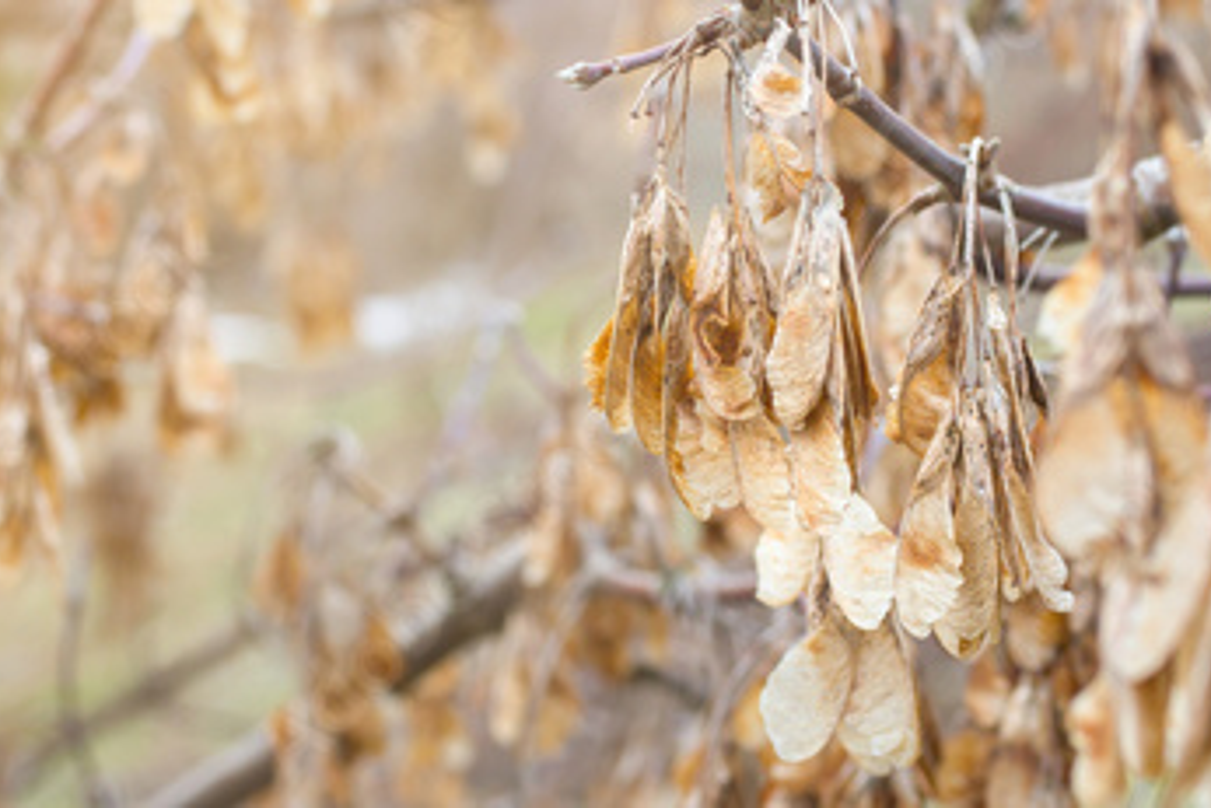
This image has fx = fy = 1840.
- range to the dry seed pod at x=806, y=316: 27.7 cm.
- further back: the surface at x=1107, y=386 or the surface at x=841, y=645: The surface at x=841, y=645.
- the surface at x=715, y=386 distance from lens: 28.1 cm.
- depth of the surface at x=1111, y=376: 22.7 cm.
